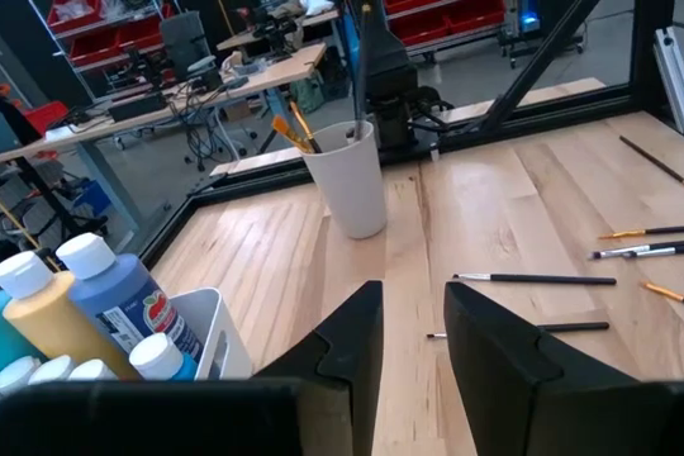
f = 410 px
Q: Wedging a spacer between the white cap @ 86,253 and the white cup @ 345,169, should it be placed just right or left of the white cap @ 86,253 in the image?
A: Right
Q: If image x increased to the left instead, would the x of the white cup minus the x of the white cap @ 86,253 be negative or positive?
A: Negative
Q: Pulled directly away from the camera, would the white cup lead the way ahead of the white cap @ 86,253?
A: Yes
